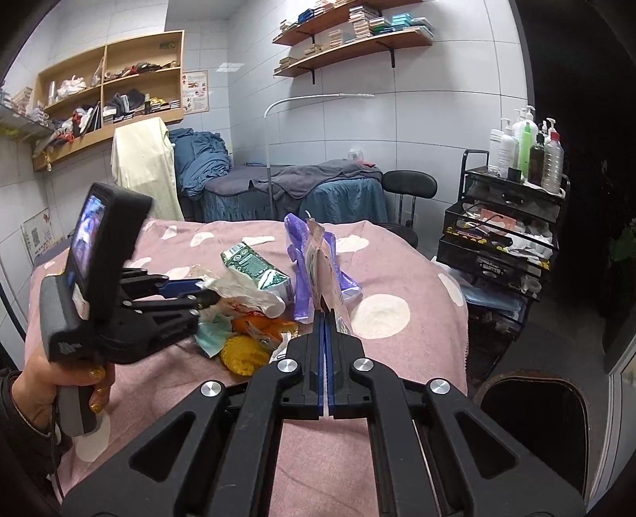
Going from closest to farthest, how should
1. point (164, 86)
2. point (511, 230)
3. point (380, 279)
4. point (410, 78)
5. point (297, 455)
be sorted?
point (297, 455) < point (380, 279) < point (511, 230) < point (410, 78) < point (164, 86)

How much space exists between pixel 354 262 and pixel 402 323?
13.2 centimetres

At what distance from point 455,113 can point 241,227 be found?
1108mm

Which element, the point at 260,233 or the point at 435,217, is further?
the point at 435,217

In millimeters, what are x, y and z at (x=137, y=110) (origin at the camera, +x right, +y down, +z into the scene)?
(-1473, -1193, 1301)

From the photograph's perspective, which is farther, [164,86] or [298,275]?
[164,86]

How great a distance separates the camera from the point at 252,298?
24.5 centimetres

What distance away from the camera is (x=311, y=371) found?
8.3 centimetres

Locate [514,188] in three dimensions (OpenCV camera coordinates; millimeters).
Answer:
(552, -197, 505)

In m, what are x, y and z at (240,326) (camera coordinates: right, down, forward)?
(-0.090, 0.079, 0.268)

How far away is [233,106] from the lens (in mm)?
2455

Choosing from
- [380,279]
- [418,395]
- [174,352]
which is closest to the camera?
[418,395]

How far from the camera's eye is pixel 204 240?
0.563 meters

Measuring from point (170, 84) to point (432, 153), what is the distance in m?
2.121

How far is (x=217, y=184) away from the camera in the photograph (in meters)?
1.599

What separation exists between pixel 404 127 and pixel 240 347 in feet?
4.391

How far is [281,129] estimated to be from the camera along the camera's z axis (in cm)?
194.2

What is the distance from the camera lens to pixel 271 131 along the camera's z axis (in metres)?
2.053

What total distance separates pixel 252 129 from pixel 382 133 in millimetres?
1614

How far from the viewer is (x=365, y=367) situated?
7.9cm

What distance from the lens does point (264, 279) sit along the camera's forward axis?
297mm

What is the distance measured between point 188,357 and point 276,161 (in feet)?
7.174

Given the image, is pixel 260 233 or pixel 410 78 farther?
pixel 410 78
